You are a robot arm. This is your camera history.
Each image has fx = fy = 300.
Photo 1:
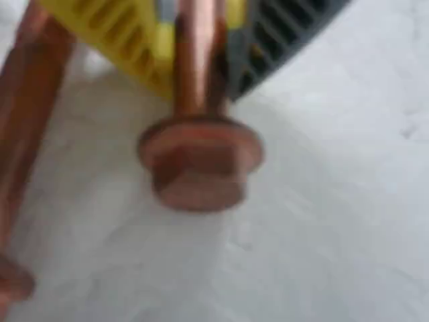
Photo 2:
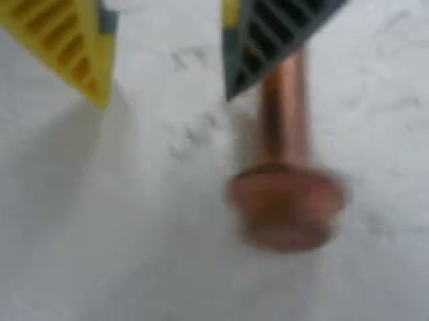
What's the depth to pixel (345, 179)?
13.3 centimetres
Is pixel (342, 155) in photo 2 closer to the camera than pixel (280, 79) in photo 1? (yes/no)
no
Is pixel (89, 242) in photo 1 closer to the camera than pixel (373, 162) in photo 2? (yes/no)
yes
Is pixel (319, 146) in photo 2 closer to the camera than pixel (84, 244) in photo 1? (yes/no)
no
